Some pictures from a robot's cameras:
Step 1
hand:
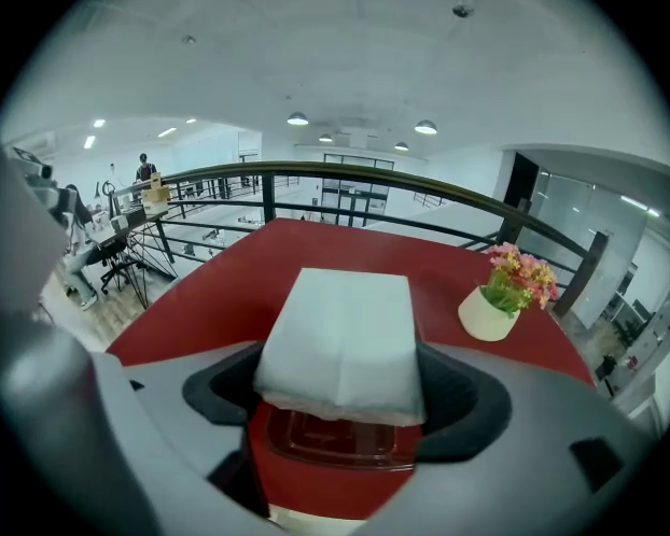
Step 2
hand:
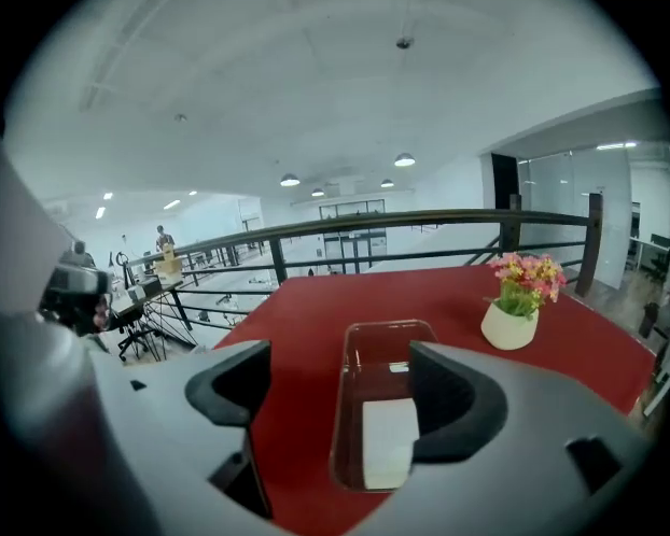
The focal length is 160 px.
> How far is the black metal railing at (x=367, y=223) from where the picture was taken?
80.3cm
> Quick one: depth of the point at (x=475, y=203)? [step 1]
64.2cm
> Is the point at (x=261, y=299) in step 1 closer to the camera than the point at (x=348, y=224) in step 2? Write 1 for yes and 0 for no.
1
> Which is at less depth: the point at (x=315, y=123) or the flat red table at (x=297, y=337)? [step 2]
The flat red table at (x=297, y=337)
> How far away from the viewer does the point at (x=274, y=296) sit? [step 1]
33.6cm
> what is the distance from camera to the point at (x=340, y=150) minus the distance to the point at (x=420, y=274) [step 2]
368.6cm
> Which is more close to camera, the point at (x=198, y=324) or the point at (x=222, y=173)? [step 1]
The point at (x=198, y=324)
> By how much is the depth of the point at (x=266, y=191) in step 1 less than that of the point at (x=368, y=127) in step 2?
260.4cm
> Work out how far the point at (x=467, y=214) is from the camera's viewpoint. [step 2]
70.1cm
